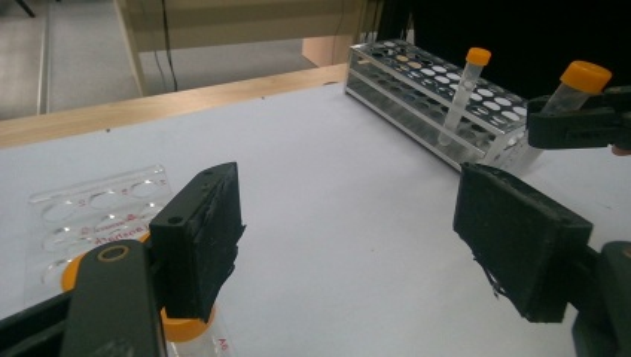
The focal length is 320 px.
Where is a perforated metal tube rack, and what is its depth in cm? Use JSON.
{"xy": [402, 81], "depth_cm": 40.2}
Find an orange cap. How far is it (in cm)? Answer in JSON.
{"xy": [585, 76], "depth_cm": 18.1}
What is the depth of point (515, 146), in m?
0.349
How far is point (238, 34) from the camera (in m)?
1.492
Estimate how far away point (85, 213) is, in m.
0.196
